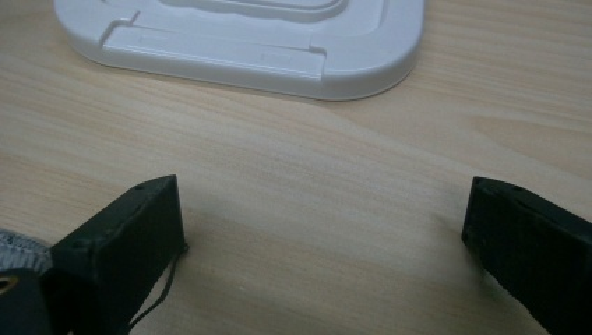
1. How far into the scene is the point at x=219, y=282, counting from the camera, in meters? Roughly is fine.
0.09 meters
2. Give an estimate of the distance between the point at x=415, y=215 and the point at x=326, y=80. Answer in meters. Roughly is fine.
0.06 meters
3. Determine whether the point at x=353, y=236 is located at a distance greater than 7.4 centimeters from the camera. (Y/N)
Y
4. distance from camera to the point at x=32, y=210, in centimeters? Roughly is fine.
10 centimeters
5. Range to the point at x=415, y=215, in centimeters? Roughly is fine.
10 centimeters
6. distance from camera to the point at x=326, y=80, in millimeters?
119 millimeters
